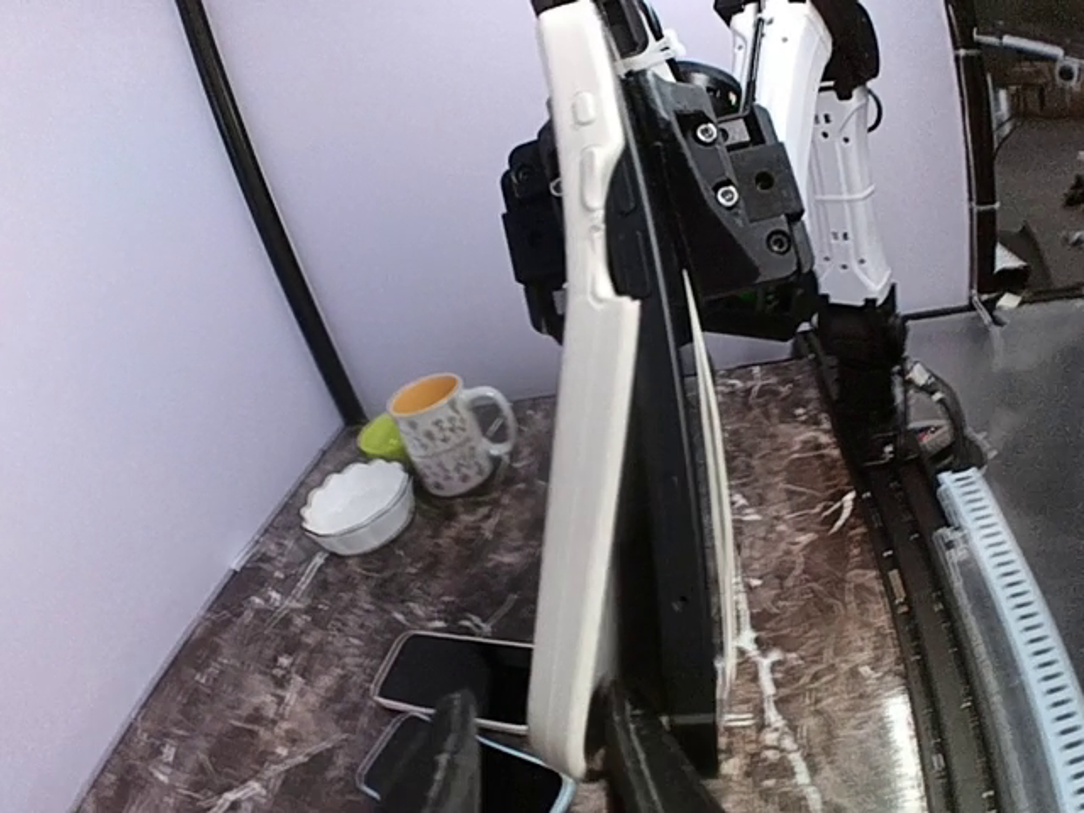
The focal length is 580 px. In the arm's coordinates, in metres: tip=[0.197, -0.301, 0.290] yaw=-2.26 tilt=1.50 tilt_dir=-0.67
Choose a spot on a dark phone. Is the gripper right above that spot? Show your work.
Dark phone: pixel (517, 783)
Where the gripper would land: (542, 716)
Error right in the picture ~ -0.092 m
Error up in the picture ~ 0.118 m (measured in the arm's xy plane; from this camera angle, the point appears below the landing spot)
Picture right, in the arm's axes = (cos(yaw), sin(yaw)) = (cos(-2.26), sin(-2.26)) = (-0.636, -0.772)
Picture up, in the arm's axes = (-sin(yaw), cos(yaw)) = (0.772, -0.636)
Move = error right * picture right + error up * picture up = -0.092 * (-0.636, -0.772) + 0.118 * (0.772, -0.636) = (0.150, -0.004) m
New position = tip + move = (0.197, -0.301) + (0.150, -0.004) = (0.347, -0.305) m
Distance to move = sqrt(0.150**2 + (-0.004)**2) = 0.150 m
Lined up (within 0.02 m)? 0.150 >= 0.02, so no
